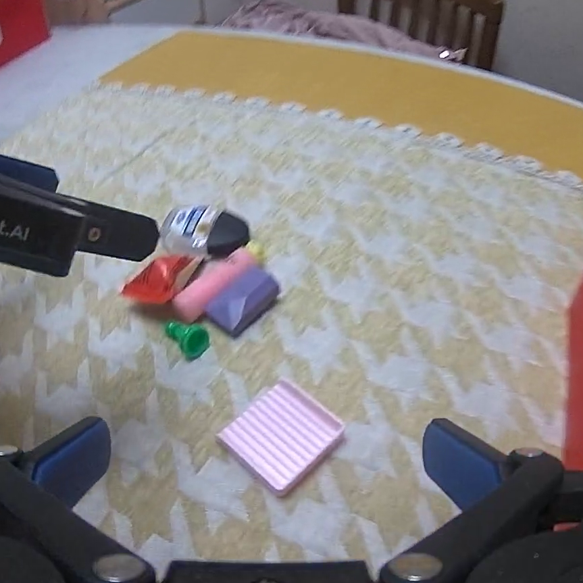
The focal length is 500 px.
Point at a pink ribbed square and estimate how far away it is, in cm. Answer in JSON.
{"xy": [280, 438], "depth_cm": 21.6}
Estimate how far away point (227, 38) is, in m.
0.569
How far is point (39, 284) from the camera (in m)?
0.294
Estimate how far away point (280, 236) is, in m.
0.312
